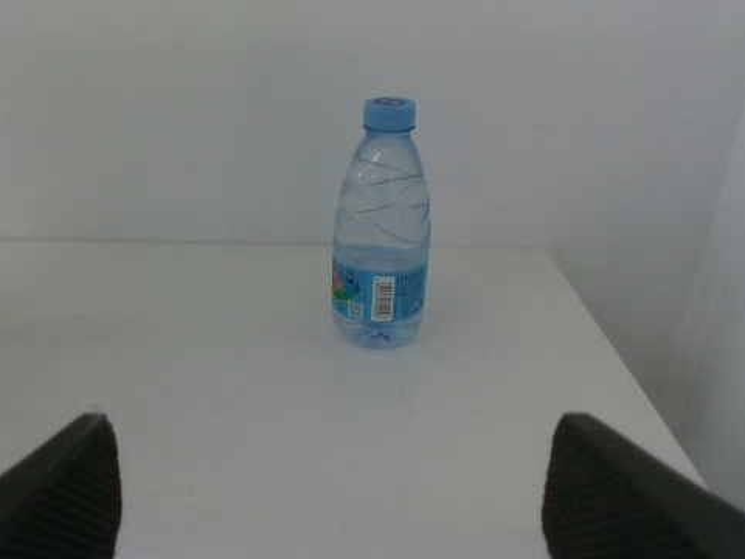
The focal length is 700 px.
Pointing the fingers straight at the blue cap @ (x=391, y=111) calls for a shift of 5.1 cm to the right and 2.3 cm up.
Moving straight along its axis, the tool tip reaches the level of the blue cap @ (x=391, y=111) after 33.4 cm.
